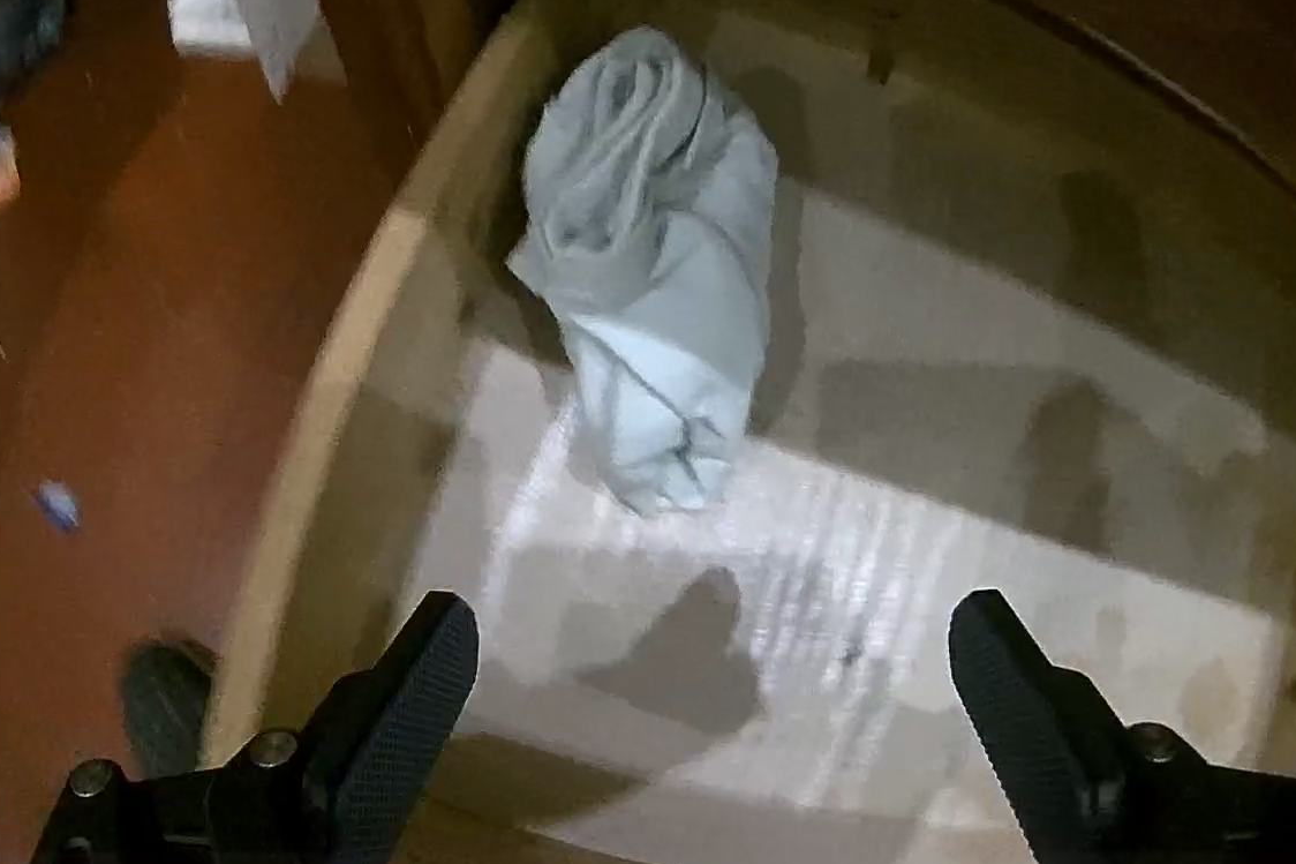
Give me the direct distance from the rolled pale grey-white underwear seen at [657, 270] to the open wooden drawer seen at [317, 433].
(a) 82 mm (b) 47 mm
Answer: (a) 82 mm
What's the depth of the rolled pale grey-white underwear in this frame?
(a) 159 mm (b) 331 mm
Answer: (a) 159 mm
What is the distance between the camera and the open wooden drawer?
(a) 122 mm (b) 27 mm (c) 45 mm (d) 74 mm
Answer: (a) 122 mm
To pick up the rolled pale grey-white underwear, how wide is it across?
(a) 235 mm (b) 34 mm (c) 65 mm (d) 123 mm
Answer: (c) 65 mm
